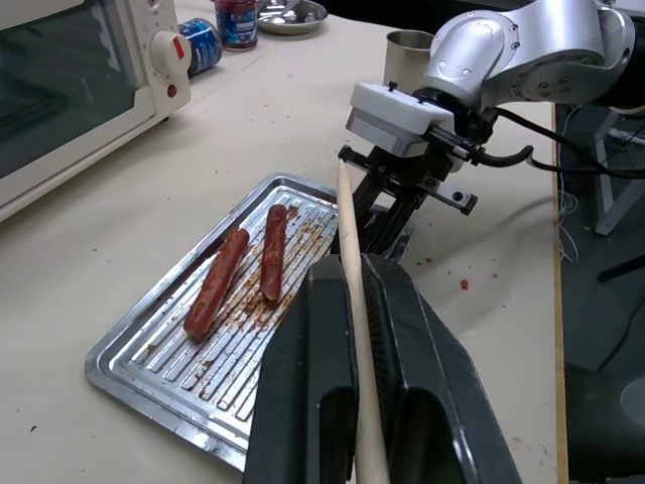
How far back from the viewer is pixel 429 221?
1.102 ft

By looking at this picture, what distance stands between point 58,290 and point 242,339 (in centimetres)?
12.9

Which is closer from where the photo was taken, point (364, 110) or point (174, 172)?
point (364, 110)

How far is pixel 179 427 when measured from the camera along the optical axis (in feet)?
0.65

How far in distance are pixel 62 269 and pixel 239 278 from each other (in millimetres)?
122

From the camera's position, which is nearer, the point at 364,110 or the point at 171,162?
the point at 364,110

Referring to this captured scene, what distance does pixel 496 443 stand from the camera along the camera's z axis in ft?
0.18

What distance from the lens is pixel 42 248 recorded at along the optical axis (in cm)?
28.7

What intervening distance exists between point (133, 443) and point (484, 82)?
0.952ft

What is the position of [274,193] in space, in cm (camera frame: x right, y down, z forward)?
(-4.0, -4.4, 35.0)

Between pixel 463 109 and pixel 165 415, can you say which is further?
pixel 463 109

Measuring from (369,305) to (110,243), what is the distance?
27.0 centimetres

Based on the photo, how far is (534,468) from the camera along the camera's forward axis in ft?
0.68

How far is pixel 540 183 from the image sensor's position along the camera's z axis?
0.39m

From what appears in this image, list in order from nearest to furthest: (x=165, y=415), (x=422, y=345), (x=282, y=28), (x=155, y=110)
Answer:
(x=422, y=345) → (x=165, y=415) → (x=155, y=110) → (x=282, y=28)

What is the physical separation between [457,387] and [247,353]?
0.618 ft

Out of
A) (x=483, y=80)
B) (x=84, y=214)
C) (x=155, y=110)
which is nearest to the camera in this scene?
(x=483, y=80)

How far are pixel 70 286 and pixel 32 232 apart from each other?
0.07m

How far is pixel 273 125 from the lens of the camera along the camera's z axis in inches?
17.03

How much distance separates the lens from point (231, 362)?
0.748 feet

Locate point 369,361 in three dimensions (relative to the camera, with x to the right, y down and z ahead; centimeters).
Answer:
(0.9, 2.2, 7.3)

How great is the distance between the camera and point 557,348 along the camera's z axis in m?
0.26

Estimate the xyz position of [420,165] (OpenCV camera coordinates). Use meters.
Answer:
(0.064, -0.049, 0.252)
